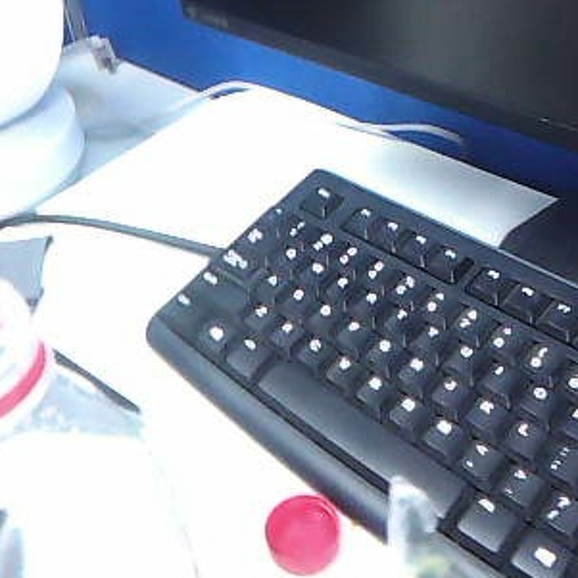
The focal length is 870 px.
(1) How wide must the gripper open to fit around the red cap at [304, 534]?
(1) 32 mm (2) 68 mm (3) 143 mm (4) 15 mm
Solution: 1
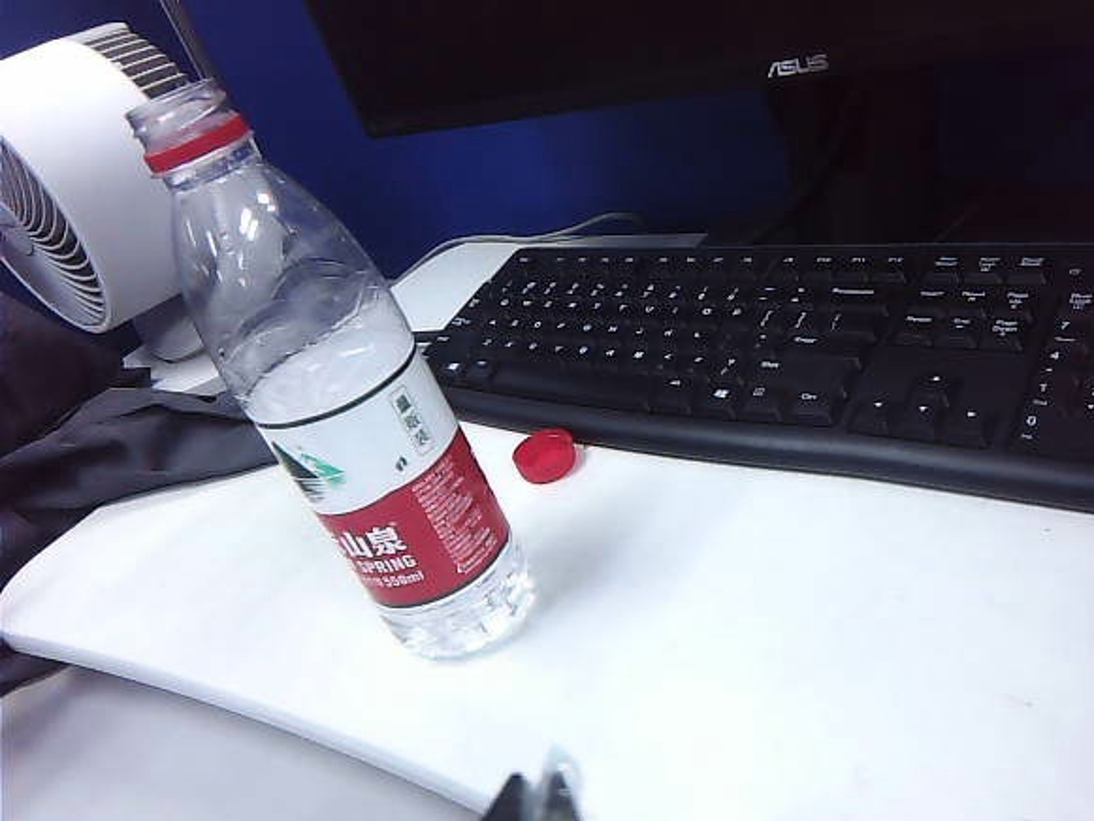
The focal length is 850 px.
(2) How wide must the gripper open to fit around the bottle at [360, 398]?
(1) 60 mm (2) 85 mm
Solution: 1
